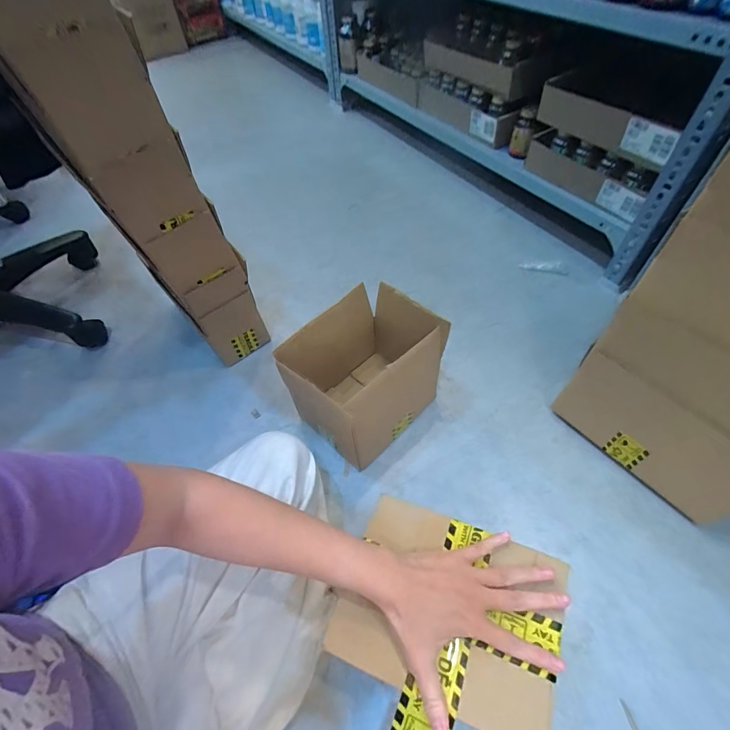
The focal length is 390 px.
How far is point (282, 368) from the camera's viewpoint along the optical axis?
54.2 cm

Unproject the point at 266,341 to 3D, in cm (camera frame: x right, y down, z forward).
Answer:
(-20.2, -4.9, 79.7)

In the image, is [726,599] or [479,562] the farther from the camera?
[726,599]

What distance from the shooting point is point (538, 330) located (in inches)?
31.13

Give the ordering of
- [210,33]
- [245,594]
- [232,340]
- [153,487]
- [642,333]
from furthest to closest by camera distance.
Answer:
[210,33]
[232,340]
[642,333]
[245,594]
[153,487]

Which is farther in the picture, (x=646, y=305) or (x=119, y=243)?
(x=119, y=243)

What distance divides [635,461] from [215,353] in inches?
28.80

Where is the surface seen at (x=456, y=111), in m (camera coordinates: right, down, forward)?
(0.249, -0.687, 1.053)

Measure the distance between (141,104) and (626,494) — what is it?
784 millimetres

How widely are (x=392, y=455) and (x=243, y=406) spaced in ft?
0.920

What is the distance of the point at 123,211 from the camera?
443 mm

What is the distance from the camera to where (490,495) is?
0.604m

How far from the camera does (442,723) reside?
315mm

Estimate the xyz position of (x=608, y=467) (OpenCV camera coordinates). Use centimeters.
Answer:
(38.2, 16.1, 61.0)

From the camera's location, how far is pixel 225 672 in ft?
1.397

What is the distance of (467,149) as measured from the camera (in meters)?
1.112

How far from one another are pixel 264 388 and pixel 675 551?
0.674 metres

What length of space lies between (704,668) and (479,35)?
1.317 meters

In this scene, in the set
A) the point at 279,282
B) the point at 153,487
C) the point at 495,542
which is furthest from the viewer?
the point at 279,282

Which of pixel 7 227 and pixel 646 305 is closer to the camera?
pixel 646 305

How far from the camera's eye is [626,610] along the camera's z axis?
0.504 m

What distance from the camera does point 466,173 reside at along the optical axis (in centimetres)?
115.3

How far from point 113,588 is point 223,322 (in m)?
0.417
